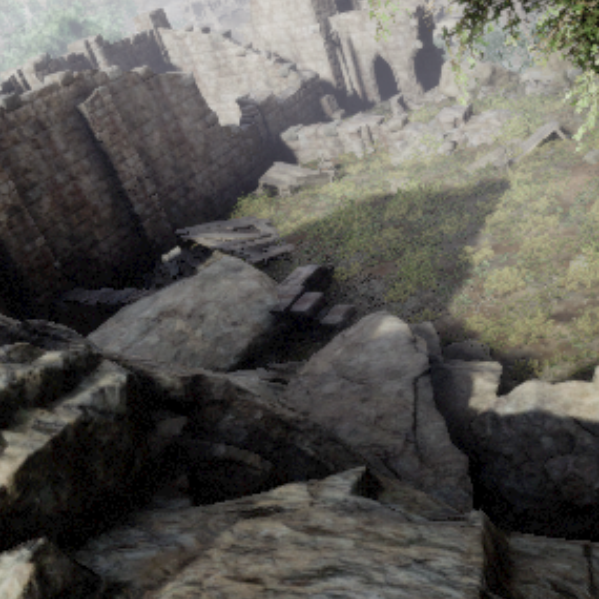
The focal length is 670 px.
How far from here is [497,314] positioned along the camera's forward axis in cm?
1539

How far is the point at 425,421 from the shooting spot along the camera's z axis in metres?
10.5

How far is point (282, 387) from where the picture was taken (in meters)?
13.6

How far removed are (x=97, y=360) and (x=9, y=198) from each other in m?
17.0

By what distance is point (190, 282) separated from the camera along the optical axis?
63.9 feet

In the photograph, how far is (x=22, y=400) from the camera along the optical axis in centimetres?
659

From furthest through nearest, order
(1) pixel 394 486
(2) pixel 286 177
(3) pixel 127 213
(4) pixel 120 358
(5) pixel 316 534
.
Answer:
(2) pixel 286 177 > (3) pixel 127 213 > (4) pixel 120 358 > (1) pixel 394 486 > (5) pixel 316 534

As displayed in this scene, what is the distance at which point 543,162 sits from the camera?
21958 millimetres

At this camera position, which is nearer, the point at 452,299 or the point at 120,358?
the point at 120,358

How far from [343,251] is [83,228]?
9.77 meters

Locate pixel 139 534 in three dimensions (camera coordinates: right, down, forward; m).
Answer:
(-1.22, 1.87, 5.63)

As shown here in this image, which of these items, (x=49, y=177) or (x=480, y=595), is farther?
(x=49, y=177)

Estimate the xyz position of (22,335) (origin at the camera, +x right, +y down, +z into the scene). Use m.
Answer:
(-3.85, 0.50, 10.29)

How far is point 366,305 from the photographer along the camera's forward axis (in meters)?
18.2

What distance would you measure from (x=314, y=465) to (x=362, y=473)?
8.27ft

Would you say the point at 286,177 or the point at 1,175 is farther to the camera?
the point at 286,177

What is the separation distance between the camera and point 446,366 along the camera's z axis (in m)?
12.5

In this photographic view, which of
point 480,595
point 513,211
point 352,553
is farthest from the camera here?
point 513,211

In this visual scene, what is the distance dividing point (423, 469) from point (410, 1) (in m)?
36.4

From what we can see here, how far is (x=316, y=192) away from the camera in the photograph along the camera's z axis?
93.3 ft

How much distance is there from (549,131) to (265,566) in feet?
70.9

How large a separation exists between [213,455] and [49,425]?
2026 mm

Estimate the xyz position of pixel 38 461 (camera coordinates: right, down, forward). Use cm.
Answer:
(-199, 126, 566)
